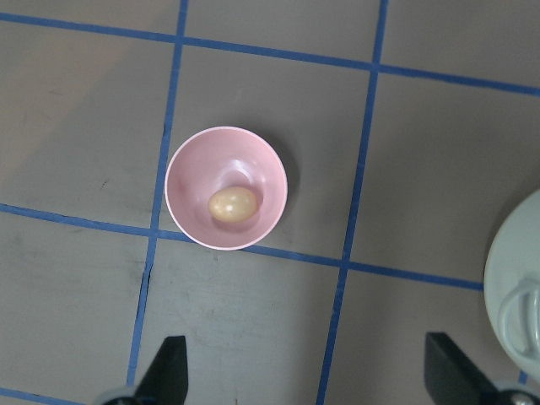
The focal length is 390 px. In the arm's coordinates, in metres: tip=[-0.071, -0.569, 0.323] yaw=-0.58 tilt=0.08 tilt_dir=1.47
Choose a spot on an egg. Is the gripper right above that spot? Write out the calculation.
Egg: pixel (233, 204)
Where the gripper would land: (293, 241)
Error right in the image ≈ -0.069 m
Error up in the image ≈ 0.048 m
Image right, in the arm's axes = (cos(yaw), sin(yaw)) = (cos(-0.58), sin(-0.58)) = (0.836, -0.548)
Image up, in the arm's axes = (-sin(yaw), cos(yaw)) = (0.548, 0.836)
Move = error right * image right + error up * image up = -0.069 * (0.836, -0.548) + 0.048 * (0.548, 0.836) = (-0.031, 0.078) m
Goal = tip + move = (-0.071, -0.569) + (-0.031, 0.078) = (-0.102, -0.491) m
Distance to move = sqrt((-0.031)^2 + 0.078^2) = 0.084 m
Lined up (within 0.02 m)? 0.084 >= 0.02, so no
